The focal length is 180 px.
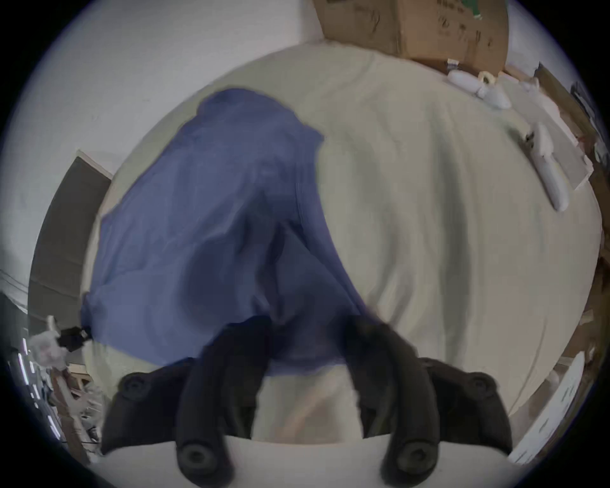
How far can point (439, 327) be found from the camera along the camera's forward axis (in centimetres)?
8.0

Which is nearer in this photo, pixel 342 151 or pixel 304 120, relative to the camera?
pixel 342 151

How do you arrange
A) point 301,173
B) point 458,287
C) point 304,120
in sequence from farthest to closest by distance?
point 304,120, point 301,173, point 458,287

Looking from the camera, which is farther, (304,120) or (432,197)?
(304,120)

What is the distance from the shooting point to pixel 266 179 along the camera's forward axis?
5.79 inches

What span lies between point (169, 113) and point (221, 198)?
0.796 m

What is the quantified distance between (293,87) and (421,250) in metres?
0.290

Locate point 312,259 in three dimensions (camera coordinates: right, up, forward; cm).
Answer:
(0.5, -0.9, 11.2)

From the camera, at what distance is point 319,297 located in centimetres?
10.1

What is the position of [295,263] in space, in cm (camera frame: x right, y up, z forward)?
(-0.6, -1.2, 11.3)

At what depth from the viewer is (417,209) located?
107mm

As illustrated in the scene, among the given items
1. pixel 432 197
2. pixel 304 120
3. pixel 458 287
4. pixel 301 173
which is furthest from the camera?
pixel 304 120

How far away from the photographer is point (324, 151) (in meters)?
0.146

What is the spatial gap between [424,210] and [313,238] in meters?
0.081

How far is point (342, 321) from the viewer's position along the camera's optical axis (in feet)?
0.305

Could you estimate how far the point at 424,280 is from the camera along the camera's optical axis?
92mm

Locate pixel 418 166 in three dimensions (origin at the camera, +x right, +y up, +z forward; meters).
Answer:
(0.091, 0.062, 0.117)

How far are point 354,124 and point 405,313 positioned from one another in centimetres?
17.0

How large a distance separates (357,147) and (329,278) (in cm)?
11.4

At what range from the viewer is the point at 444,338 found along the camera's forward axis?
0.249 feet

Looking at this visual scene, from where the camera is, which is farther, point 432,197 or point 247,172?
point 247,172

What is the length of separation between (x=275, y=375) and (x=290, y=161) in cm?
16.3

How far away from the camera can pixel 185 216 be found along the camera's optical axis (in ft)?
0.533
